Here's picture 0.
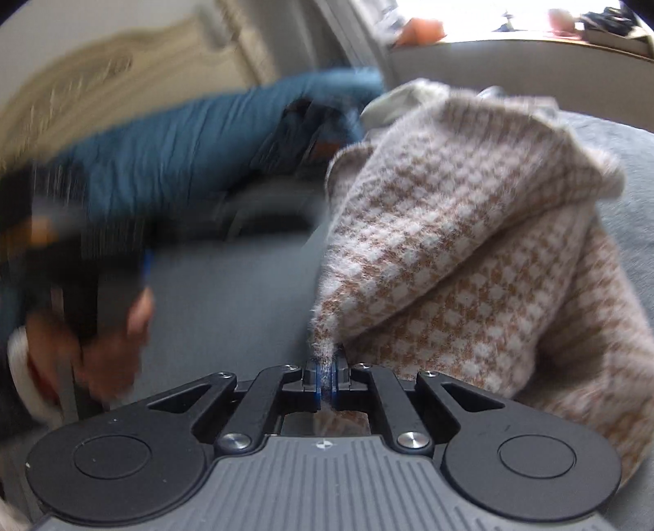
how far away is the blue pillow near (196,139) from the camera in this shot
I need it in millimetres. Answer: Roughly 667 mm.
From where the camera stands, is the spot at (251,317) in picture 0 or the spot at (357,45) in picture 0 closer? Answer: The nearer one is the spot at (251,317) in picture 0.
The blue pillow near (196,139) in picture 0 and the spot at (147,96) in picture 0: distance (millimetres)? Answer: ~603 mm
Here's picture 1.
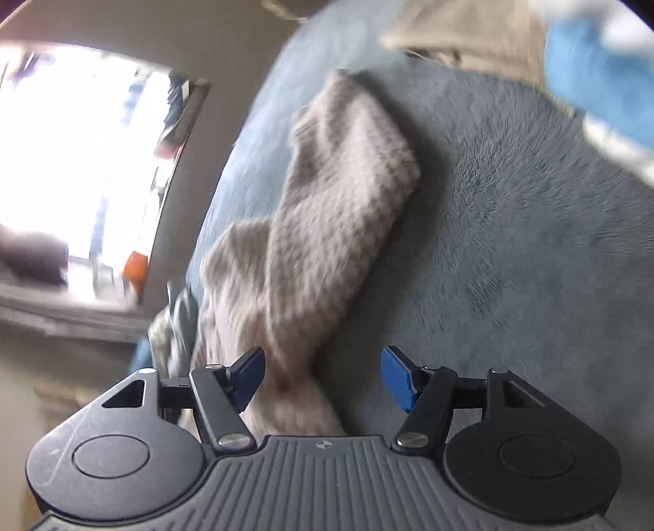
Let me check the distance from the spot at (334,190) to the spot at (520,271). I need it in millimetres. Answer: Best guess: 186 mm.
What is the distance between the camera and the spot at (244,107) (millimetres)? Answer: That's 1255 mm.
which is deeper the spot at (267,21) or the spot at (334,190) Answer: My answer is the spot at (267,21).
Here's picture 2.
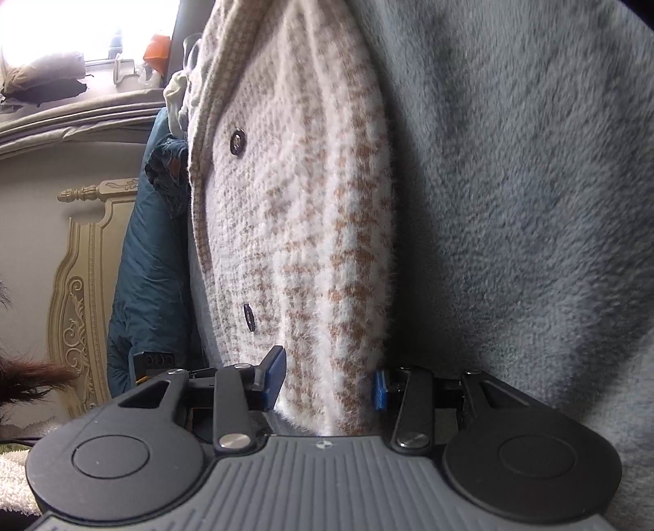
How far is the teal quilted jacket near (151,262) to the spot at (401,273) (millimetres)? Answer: roughly 1035 mm
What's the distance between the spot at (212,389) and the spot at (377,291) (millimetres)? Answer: Looks like 70 mm.
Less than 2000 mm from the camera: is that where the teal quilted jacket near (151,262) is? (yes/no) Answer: yes
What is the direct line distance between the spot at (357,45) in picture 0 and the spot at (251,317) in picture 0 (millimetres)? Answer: roughly 1447 mm
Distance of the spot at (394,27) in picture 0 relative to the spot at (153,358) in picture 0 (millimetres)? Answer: Best guess: 1901 mm.
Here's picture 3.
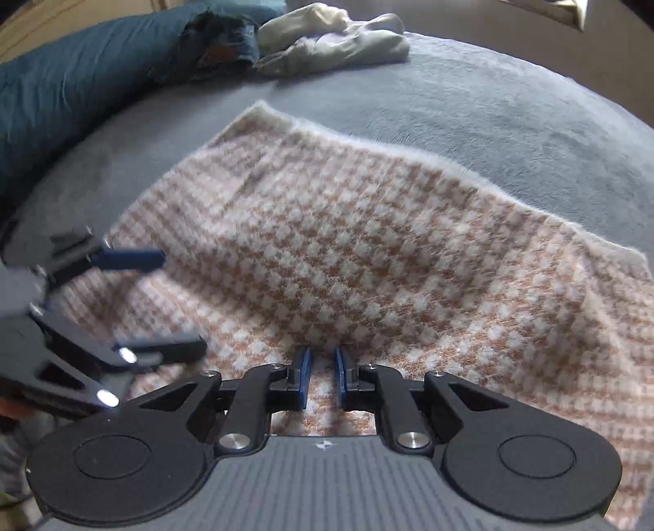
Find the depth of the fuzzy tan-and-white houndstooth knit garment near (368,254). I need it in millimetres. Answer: That's 162 mm.
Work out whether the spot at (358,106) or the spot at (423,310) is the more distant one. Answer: Looks like the spot at (358,106).
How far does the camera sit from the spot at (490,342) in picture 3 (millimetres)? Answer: I'd say 125 mm.
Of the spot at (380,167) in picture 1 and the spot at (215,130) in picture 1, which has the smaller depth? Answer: The spot at (380,167) in picture 1 is closer to the camera.
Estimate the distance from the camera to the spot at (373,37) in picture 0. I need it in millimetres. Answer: 1179 mm or so.
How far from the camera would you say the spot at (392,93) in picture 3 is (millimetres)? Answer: I'd estimate 369 mm.
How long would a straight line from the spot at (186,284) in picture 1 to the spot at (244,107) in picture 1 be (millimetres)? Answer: It's about 906 mm.
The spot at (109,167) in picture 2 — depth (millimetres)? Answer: It's about 1477 mm away.
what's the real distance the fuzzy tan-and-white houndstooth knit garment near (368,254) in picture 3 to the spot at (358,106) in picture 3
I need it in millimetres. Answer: approx 289 mm
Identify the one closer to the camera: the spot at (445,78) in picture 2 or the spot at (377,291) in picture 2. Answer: the spot at (445,78) in picture 2
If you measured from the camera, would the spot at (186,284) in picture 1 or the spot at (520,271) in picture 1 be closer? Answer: It looks like the spot at (520,271) in picture 1 is nearer.
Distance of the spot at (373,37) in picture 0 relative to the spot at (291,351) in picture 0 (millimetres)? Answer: It comes to 1597 mm.
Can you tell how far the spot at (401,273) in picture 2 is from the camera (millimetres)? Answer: Looks like 120 mm.
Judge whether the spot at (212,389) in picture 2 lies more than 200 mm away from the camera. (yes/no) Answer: no
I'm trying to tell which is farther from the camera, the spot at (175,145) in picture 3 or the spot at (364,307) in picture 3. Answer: That would be the spot at (175,145) in picture 3.
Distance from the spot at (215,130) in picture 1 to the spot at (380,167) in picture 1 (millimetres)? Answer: About 1367 mm.
